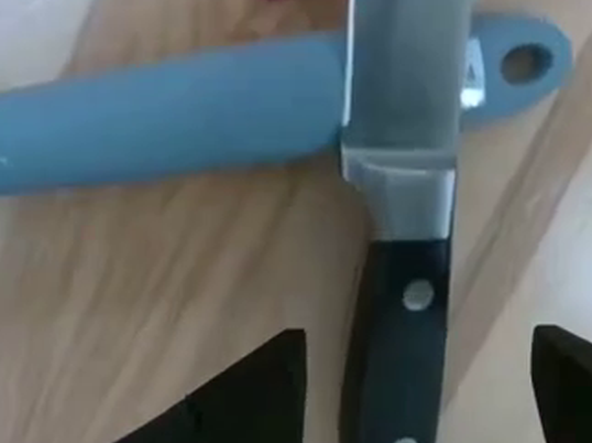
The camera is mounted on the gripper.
### If the blue spatula near <59, 127> slides right in the image, does the sideways gap between it and the black-handled knife near <400, 374> get smaller?
yes

### Which direction, as seen by the camera, would carry the blue spatula near <59, 127> away from the black-handled knife near <400, 374> rather than toward it: right or left?
left

### In a y-up frame laid over the photo, is the y component of the offset vector from the blue spatula near <59, 127> toward the black-handled knife near <400, 374> positive or negative?
negative

